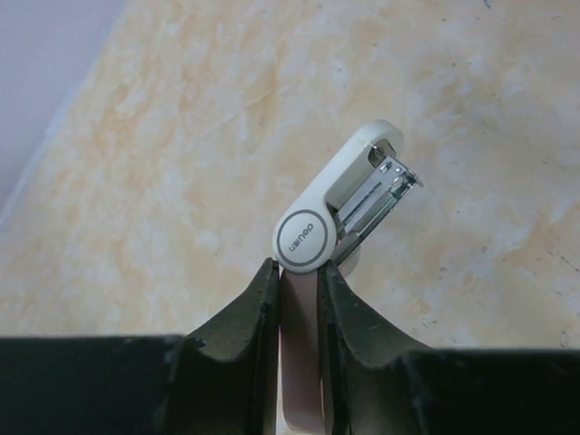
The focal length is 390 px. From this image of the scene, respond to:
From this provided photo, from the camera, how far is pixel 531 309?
0.560ft

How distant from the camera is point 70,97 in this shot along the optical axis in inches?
18.07

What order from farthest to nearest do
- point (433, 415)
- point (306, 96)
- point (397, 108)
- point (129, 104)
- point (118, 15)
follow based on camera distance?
1. point (118, 15)
2. point (129, 104)
3. point (306, 96)
4. point (397, 108)
5. point (433, 415)

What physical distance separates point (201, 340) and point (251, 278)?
0.629 feet

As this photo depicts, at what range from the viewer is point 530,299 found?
0.562 feet

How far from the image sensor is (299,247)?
0.456 feet

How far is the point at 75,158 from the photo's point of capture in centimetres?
43.3

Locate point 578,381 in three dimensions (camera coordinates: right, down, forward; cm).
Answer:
(2.4, 1.3, 3.1)

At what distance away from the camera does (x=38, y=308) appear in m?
0.430

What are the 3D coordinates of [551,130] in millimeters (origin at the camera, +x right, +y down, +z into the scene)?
(122, -41, 177)

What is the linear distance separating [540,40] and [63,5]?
0.433 metres

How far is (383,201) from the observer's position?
136 mm

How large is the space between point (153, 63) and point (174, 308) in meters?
0.232

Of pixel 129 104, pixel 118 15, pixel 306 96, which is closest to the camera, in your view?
pixel 306 96

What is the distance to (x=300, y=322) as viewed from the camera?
132mm

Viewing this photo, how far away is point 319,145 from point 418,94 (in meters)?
0.067

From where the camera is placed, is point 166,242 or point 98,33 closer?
point 166,242

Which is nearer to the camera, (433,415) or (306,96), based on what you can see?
(433,415)

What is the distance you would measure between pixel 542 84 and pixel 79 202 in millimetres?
416

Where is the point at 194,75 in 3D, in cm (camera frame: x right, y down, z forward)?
(-8.2, -12.1, 33.5)

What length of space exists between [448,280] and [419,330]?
0.030m

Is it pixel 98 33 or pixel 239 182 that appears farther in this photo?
pixel 98 33

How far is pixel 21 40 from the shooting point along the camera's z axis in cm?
40.1
